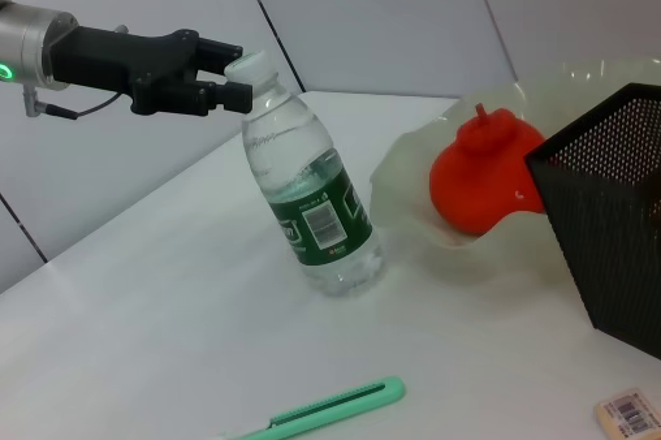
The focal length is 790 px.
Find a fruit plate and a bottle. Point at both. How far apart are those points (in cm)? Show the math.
Fruit plate: at (549, 99), depth: about 59.8 cm
Bottle: at (294, 163), depth: about 52.6 cm
Offset across the image: about 20.2 cm
Depth offset = 59.8 - 52.6 = 7.2 cm
Total distance = sqrt(offset across the image^2 + depth offset^2) = sqrt(20.2^2 + 7.2^2) = 21.4 cm
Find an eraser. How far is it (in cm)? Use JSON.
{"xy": [627, 418], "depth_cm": 35.0}
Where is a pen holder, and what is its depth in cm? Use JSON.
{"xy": [613, 212], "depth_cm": 34.5}
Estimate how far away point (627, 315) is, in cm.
38.6
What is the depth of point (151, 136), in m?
1.00
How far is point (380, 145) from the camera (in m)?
0.78
